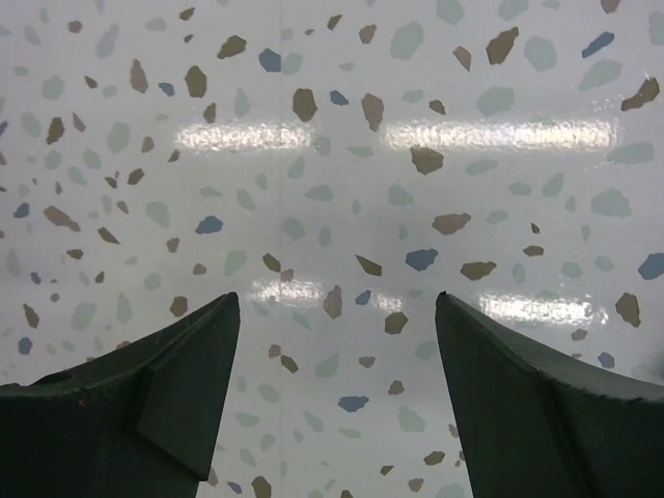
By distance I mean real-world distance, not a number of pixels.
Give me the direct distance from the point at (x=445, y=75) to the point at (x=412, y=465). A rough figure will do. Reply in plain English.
distance from the point at (x=445, y=75) to the point at (x=412, y=465) is roughly 0.24 metres
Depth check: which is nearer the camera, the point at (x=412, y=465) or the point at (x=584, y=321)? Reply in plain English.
Out of the point at (x=412, y=465) and the point at (x=584, y=321), closest to the camera is the point at (x=584, y=321).
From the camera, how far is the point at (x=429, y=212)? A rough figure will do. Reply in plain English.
The point at (x=429, y=212) has a depth from the camera of 0.23 metres.
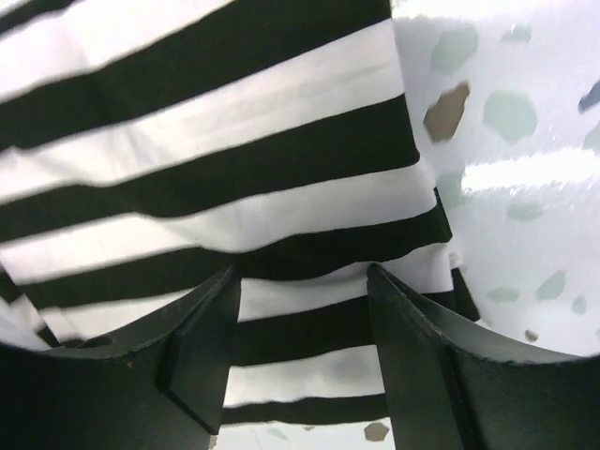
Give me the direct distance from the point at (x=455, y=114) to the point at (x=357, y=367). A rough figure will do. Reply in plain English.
distance from the point at (x=455, y=114) to the point at (x=357, y=367) is roughly 0.12 metres
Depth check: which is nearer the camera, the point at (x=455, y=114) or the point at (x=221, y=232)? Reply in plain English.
Out of the point at (x=455, y=114) and the point at (x=221, y=232), closest to the camera is the point at (x=455, y=114).
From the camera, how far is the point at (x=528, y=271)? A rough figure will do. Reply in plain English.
The point at (x=528, y=271) has a depth from the camera of 0.14 metres.
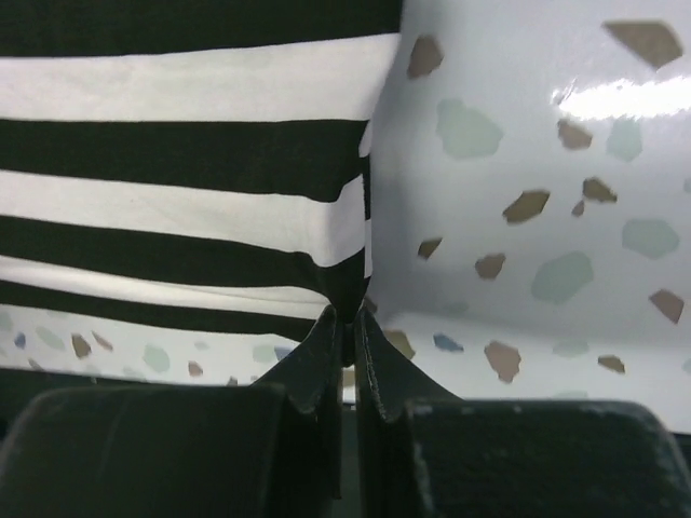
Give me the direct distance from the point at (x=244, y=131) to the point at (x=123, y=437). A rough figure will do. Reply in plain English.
distance from the point at (x=244, y=131) to the point at (x=123, y=437) is roughly 0.11 metres
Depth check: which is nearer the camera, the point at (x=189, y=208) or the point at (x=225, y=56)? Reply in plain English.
Out of the point at (x=189, y=208) and the point at (x=225, y=56), closest to the camera is the point at (x=225, y=56).
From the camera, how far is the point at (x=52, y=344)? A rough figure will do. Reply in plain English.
The point at (x=52, y=344) has a depth from the camera of 0.24 metres.
